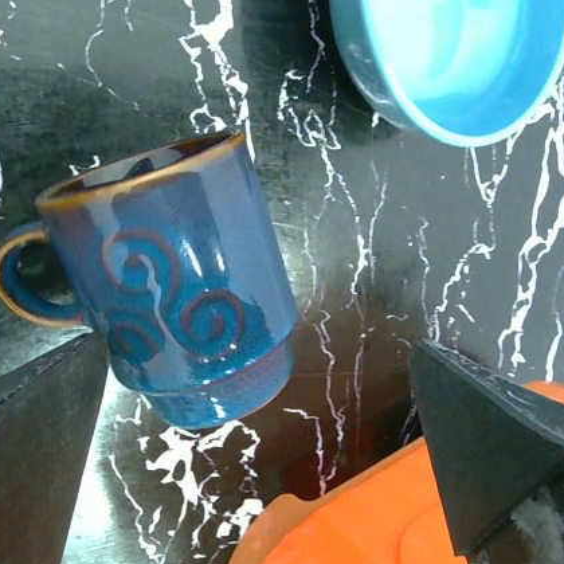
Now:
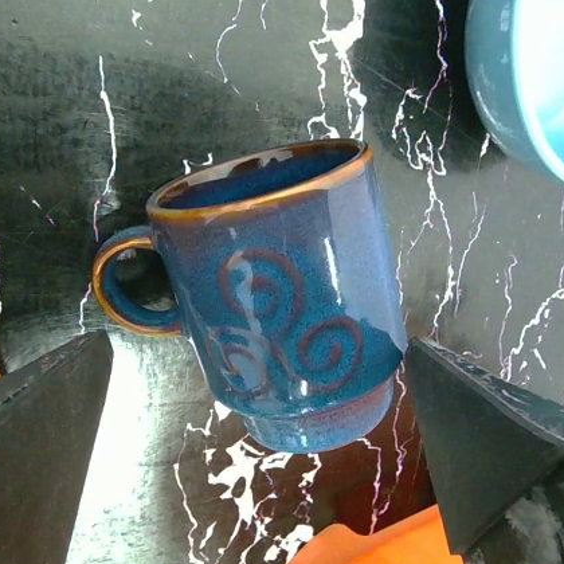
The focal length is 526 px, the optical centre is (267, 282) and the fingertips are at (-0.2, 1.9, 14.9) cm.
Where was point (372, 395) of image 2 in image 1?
[263, 365]
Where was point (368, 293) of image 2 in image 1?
[247, 266]
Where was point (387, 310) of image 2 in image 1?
[271, 281]
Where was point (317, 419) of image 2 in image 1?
[211, 391]
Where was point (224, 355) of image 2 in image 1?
[116, 335]
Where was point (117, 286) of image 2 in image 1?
[20, 283]
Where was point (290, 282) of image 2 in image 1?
[166, 258]
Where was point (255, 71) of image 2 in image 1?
[129, 73]
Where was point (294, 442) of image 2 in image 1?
[194, 416]
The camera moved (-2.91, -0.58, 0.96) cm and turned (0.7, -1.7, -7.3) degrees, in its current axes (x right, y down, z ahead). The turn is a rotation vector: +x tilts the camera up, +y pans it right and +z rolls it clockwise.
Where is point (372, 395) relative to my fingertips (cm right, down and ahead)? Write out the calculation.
Same point in image 1: (263, 365)
Lens distortion: small
Corrected for the turn = (263, 365) rotated by (-0.7, 1.7, 7.3) degrees = (268, 371)
Parallax in x = 268 − 372 = -104 px
Pixels from centre = 268 − 267 = 1 px
Depth = (focal length × move right − pixels from centre × move ahead) ÷ parallax = (526 × (-2.91) − 1 × 0.96) ÷ (-104) = (-1530.66 − 0.96) ÷ (-104) = -1531.62 ÷ (-104) = 14.7 cm
Right of the camera = (x − centre x) × depth ÷ focal length = (372 − 267) × 14.7 ÷ 526 = 2.9 cm
Down from the camera = (y − centre y) × depth ÷ focal length = (395 − 282) × 14.7 ÷ 526 = 3.2 cm
Offset = (right, down, depth) − fingertips = (2.9, 3.2, 14.7) − (-0.2, 1.9, 14.9) = (3.1, 1.3, -0.2) cm
Between the fingers? maybe
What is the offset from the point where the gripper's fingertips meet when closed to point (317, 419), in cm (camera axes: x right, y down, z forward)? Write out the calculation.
Same point in image 1: (211, 391)
Lens distortion: small
Corrected for the turn = (211, 391) rotated by (-0.7, 1.7, 7.3) degrees = (213, 390)
Parallax in x = 213 − 317 = -104 px
Pixels from centre = 213 − 267 = -54 px
Depth = (focal length × move right − pixels from centre × move ahead) ÷ parallax = (526 × (-2.91) − (-54) × 0.96) ÷ (-104) = (-1530.66 − (-51.84)) ÷ (-104) = -1478.82 ÷ (-104) = 14.2 cm
Right of the camera = (x − centre x) × depth ÷ focal length = (317 − 267) × 14.2 ÷ 526 = 1.3 cm
Down from the camera = (y − centre y) × depth ÷ focal length = (419 − 282) × 14.2 ÷ 526 = 3.7 cm
Offset = (right, down, depth) − fingertips = (1.3, 3.7, 14.2) − (-0.2, 1.9, 14.9) = (1.5, 1.8, -0.7) cm
Between the fingers? yes
